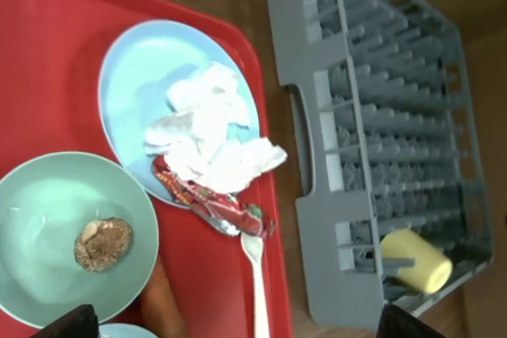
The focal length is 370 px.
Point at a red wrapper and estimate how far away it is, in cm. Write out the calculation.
Location: (214, 205)
Opposite edges: (153, 172), (271, 232)
Size in the image = sqrt((271 - 153)^2 + (232 - 172)^2) = 132 px
Physical size: about 12.2 cm
Depth = focal length * physical size / size in the image = 370 * 12.2 / 132 = 34.2 cm
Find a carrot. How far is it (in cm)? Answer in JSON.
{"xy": [165, 323], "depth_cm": 29.6}
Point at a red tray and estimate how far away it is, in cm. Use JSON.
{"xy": [32, 36], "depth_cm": 28.5}
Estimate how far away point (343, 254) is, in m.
0.436
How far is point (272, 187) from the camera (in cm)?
43.0
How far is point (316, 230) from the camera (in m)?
0.461
